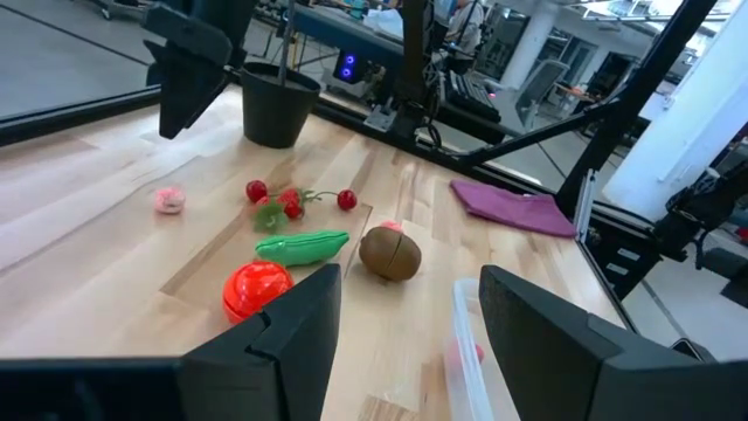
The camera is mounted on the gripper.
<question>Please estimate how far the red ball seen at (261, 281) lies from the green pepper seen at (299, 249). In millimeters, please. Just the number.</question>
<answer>80</answer>
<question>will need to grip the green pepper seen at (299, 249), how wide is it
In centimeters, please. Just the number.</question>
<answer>2.8</answer>
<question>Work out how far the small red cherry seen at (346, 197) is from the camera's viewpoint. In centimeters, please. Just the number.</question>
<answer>48.9</answer>
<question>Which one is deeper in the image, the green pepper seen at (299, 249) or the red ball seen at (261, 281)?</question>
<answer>green pepper</answer>
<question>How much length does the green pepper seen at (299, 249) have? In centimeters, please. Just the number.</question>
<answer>8.5</answer>
